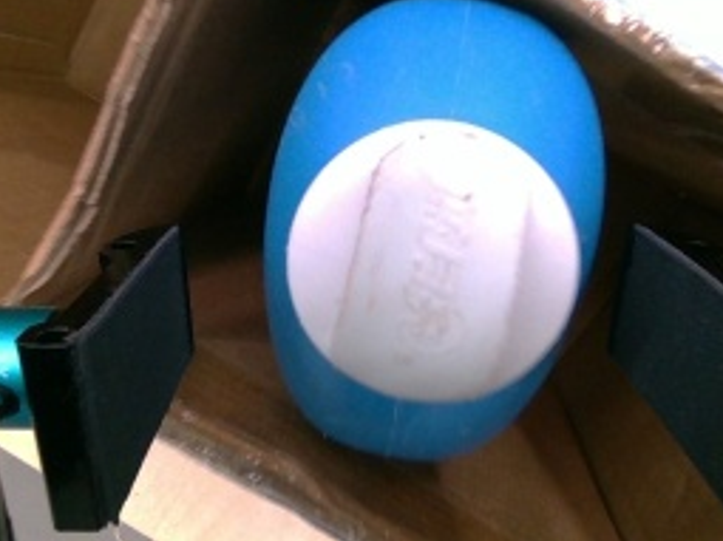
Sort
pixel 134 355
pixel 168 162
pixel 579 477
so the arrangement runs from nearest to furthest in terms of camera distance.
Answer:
pixel 134 355 → pixel 168 162 → pixel 579 477

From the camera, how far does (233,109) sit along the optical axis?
0.166m

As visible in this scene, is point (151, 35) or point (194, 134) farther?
point (194, 134)

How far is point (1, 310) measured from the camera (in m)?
0.077

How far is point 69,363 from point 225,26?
3.25 inches

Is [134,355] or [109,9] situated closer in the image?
[134,355]

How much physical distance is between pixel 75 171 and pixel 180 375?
0.114m

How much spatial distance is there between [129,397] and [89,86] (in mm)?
218

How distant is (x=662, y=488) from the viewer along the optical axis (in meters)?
0.165

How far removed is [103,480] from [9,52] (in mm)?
202

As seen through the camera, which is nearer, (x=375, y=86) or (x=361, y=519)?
(x=375, y=86)

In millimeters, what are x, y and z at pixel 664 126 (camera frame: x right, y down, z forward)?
(58, -28, 118)

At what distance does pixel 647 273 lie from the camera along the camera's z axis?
0.097m

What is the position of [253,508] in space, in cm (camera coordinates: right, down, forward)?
(-5.6, 12.3, 32.0)

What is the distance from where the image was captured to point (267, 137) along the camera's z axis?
0.241m

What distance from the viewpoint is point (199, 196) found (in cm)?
18.2

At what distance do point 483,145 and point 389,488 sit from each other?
2.97 inches

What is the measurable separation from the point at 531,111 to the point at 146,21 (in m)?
0.059

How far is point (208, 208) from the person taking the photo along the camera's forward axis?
7.95 inches

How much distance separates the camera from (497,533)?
0.448 ft

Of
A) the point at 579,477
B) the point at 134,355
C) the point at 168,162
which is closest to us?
the point at 134,355

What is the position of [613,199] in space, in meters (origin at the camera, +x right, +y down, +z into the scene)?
(0.099, -0.028, 0.243)

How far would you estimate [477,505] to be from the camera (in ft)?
0.464
